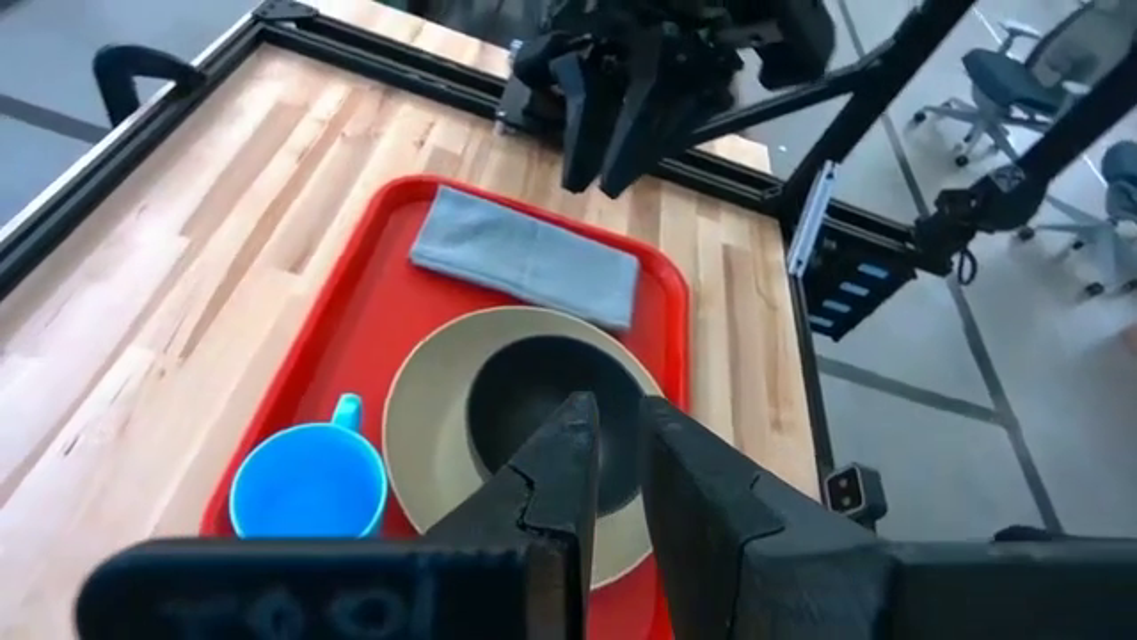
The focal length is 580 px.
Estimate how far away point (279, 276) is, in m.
0.53
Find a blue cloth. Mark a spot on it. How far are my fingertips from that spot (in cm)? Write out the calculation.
Where the fingertips would meet: at (625, 425), depth ≈ 11.0 cm
Blue cloth: at (487, 246), depth ≈ 61.9 cm
Ahead = object depth - fingertip depth = 61.9 - 11.0 = 50.9 cm
Right of the fingertips ≈ -10.1 cm
Down from the fingertips ≈ -10.3 cm
Total distance = sqrt(ahead^2 + right^2 + down^2) = sqrt(50.9^2 + (-10.1)^2 + (-10.3)^2) = 52.9 cm
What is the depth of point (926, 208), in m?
2.99
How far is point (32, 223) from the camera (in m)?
0.47
